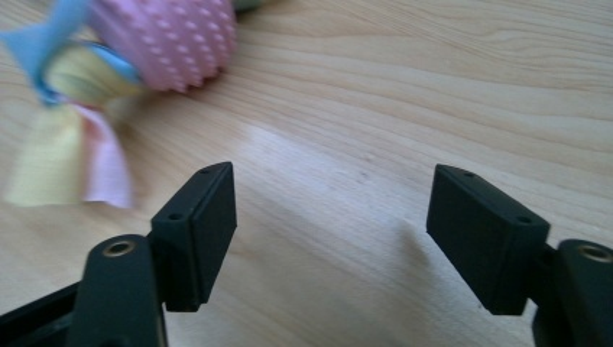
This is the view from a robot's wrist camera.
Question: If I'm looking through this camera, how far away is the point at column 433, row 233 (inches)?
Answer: 4.3in

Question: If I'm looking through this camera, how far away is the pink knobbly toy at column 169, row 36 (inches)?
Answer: 4.4in

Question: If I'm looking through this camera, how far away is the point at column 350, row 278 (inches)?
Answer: 4.2in

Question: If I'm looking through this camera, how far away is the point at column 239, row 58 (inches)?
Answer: 6.2in

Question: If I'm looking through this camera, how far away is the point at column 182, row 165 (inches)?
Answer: 5.2in

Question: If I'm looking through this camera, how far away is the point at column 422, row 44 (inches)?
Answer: 6.2in

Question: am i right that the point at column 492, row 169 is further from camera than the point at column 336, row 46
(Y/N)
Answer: N

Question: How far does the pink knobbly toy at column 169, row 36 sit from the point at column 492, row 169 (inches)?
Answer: 5.2in

